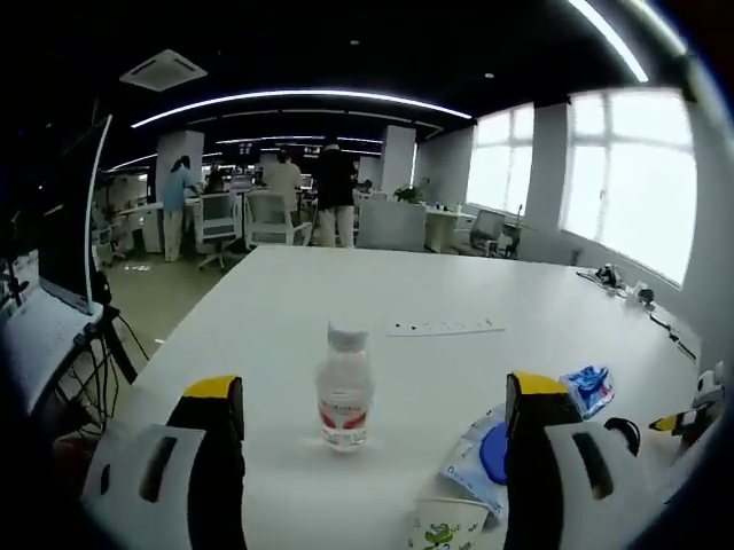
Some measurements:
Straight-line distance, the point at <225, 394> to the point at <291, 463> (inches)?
8.4
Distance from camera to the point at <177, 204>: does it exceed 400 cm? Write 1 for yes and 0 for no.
0
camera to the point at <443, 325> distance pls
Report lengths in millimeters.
516
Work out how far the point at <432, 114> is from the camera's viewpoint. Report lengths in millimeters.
4369
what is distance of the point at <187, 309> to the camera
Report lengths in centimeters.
163.2
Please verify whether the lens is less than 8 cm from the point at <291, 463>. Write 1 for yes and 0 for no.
0
